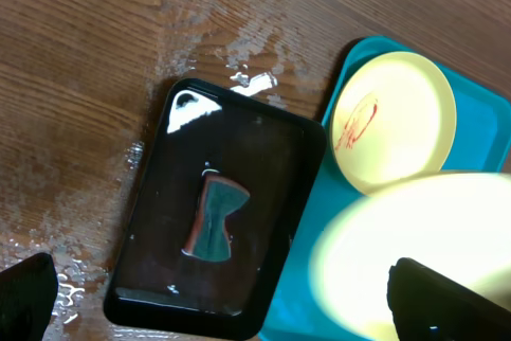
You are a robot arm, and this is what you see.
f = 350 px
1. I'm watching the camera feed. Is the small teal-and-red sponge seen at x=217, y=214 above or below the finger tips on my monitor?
The small teal-and-red sponge seen at x=217, y=214 appears above the finger tips in the 2D image.
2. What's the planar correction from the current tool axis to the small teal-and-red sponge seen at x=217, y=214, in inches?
Go 0.3 inches to the left and 6.8 inches down.
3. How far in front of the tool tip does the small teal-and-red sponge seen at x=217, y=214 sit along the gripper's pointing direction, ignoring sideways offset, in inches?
About 10.3 inches along the axis.
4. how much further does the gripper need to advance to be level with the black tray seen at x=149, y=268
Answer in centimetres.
22.5 centimetres or so.
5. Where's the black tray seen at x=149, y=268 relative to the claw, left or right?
left
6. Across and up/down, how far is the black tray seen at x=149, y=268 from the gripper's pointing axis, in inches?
Aligning the claw with the black tray seen at x=149, y=268 in the gripper's own frame takes 3.4 inches to the left and 8.8 inches down.
